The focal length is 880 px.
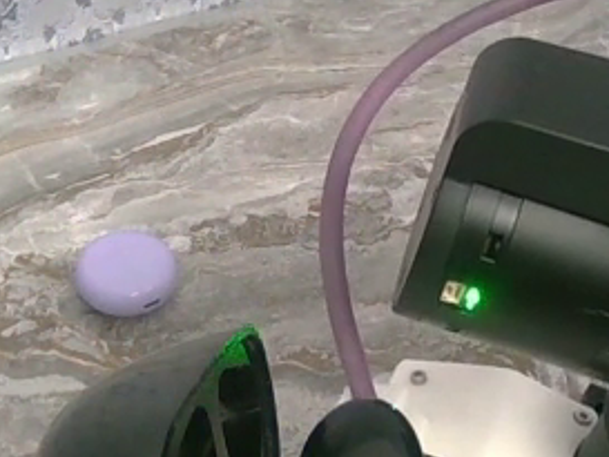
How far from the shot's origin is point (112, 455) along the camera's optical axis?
2.76 inches

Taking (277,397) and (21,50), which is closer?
(277,397)

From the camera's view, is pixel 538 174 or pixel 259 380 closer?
pixel 259 380

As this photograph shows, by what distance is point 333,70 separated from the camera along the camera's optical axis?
0.615 m

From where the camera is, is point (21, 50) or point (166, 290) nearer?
point (166, 290)

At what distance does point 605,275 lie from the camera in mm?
189

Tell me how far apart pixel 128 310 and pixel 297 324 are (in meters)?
0.083

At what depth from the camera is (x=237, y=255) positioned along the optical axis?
1.550 feet

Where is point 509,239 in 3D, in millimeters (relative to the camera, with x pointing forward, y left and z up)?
(191, -45, -3)

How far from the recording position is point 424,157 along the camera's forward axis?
21.65 inches

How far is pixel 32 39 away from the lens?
0.618 meters

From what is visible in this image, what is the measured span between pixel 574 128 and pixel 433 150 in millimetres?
379

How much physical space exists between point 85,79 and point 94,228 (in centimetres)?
14.3

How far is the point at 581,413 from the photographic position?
0.911ft

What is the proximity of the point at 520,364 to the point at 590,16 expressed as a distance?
0.384 meters

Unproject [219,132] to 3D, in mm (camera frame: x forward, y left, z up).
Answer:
(552, 52, 58)

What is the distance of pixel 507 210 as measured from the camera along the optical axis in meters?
0.191

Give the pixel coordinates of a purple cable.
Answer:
[514, 7]
